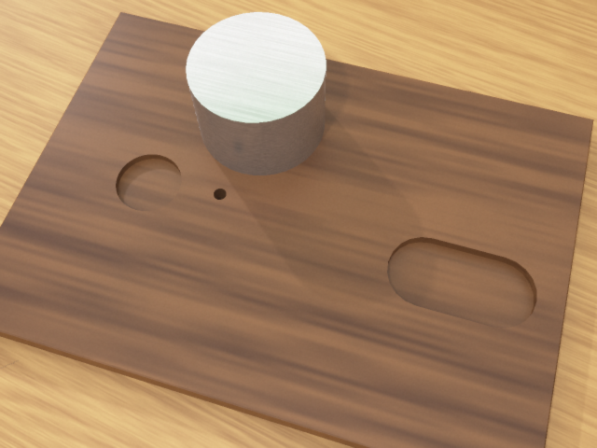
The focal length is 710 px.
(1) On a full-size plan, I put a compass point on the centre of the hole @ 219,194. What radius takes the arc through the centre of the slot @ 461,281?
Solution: about 101 mm
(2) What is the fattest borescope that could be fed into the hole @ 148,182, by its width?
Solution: about 27 mm
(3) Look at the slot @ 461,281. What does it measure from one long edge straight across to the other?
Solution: about 29 mm
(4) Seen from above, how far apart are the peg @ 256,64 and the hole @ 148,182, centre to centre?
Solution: about 55 mm
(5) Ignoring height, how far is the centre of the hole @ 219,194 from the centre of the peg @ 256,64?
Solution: about 39 mm
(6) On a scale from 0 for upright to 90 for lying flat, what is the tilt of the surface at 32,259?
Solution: about 90°
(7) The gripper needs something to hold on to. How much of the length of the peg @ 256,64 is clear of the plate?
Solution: about 37 mm
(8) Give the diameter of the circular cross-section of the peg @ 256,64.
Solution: about 54 mm
